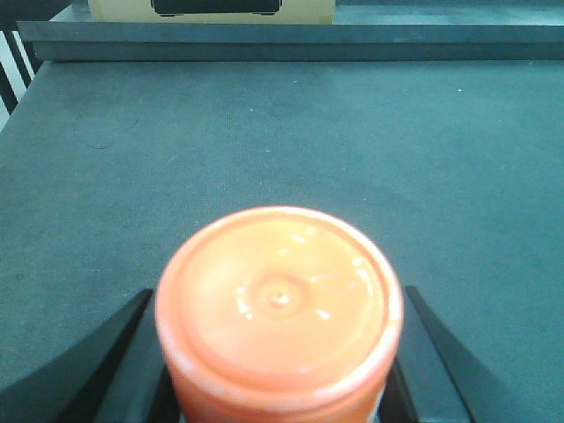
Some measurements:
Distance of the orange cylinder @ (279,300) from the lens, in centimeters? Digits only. 8.8
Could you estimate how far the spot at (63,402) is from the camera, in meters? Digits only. 0.069
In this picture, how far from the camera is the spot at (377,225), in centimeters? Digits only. 58.5
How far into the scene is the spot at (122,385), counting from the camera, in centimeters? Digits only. 8.4
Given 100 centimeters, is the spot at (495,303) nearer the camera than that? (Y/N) Y
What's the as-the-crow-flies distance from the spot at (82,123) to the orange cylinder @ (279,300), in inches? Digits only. 28.7
